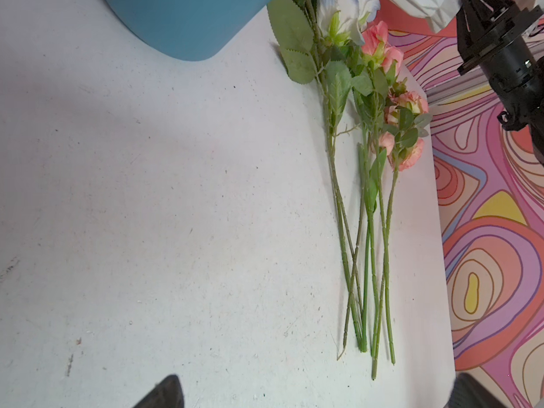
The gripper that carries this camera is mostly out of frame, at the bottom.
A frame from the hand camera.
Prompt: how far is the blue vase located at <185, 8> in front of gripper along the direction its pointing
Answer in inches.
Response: 6.2

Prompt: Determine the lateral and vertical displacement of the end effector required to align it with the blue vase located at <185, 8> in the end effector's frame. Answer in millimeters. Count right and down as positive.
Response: (-82, -119)

